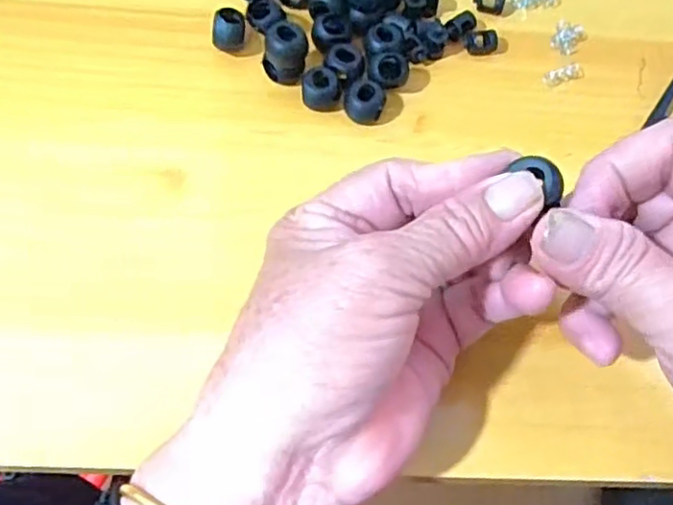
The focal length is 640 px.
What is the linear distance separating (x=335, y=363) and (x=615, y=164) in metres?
0.096

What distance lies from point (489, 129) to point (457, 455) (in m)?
0.138

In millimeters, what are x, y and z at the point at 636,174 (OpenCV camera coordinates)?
(83, -21, 176)

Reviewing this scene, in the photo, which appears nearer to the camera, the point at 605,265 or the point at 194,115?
the point at 605,265

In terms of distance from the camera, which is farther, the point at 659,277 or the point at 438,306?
the point at 438,306

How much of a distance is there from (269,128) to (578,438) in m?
0.166

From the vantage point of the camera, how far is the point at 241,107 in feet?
0.887

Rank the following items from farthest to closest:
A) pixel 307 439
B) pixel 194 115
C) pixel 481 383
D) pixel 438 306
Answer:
1. pixel 194 115
2. pixel 481 383
3. pixel 438 306
4. pixel 307 439

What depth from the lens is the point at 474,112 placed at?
10.95 inches

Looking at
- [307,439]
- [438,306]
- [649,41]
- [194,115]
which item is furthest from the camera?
[649,41]

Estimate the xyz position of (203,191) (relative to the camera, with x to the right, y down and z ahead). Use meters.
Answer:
(-0.052, -0.024, 0.252)

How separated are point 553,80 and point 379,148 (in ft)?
0.290

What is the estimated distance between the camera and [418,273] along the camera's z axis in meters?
0.164

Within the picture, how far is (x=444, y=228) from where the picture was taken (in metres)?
0.172

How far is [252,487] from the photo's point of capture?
0.512ft

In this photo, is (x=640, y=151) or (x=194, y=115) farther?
(x=194, y=115)

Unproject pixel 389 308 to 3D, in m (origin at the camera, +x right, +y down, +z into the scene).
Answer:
(0.013, 0.014, 0.160)

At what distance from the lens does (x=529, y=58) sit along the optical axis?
29.3 centimetres

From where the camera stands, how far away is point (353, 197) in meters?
0.199

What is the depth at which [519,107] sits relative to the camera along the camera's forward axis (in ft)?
0.925

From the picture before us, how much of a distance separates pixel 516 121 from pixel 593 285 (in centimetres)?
12.4

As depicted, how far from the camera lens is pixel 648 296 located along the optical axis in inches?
6.33
